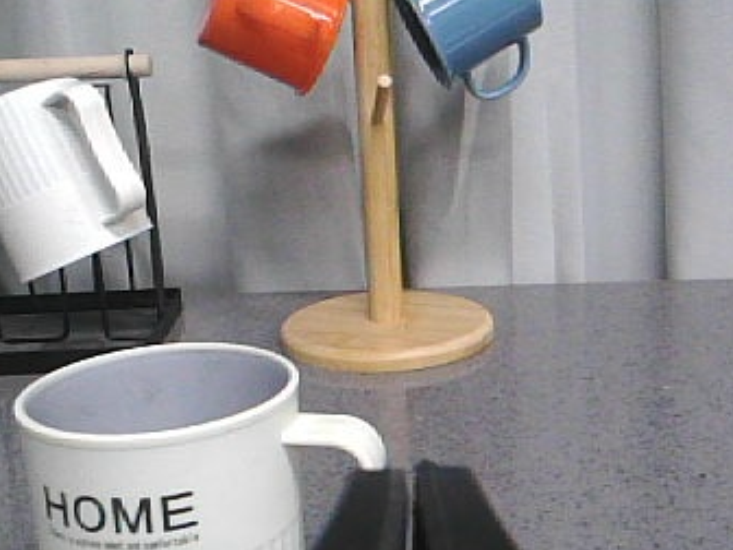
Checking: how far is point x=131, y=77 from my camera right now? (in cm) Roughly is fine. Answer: 70 cm.
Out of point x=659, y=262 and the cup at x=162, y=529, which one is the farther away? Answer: Point x=659, y=262.
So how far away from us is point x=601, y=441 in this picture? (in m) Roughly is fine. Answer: 0.51 m.
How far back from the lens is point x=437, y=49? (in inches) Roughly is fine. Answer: 25 in.
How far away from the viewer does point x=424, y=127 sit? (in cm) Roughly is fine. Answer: 77 cm.
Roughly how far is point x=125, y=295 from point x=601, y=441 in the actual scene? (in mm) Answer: 392 mm.
